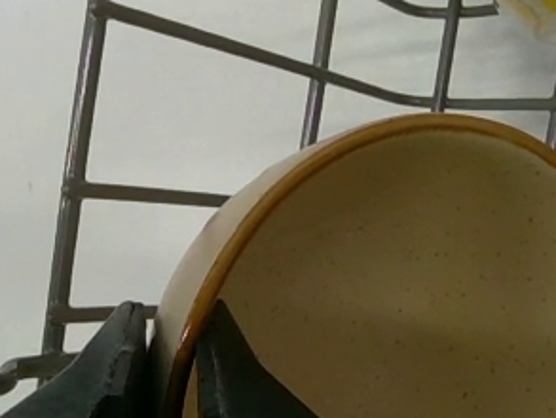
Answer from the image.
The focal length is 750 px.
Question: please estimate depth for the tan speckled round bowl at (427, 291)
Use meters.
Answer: Maybe 0.180 meters.

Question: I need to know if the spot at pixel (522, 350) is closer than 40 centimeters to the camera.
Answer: yes

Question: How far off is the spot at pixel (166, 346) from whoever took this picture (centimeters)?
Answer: Maybe 12.9 centimeters.

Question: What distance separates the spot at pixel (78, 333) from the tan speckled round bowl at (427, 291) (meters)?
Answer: About 0.264 meters, straight-line.

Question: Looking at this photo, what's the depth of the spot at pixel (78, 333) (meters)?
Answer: It's about 0.397 meters away.

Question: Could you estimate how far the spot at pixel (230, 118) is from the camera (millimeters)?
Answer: I'd estimate 352 millimeters.

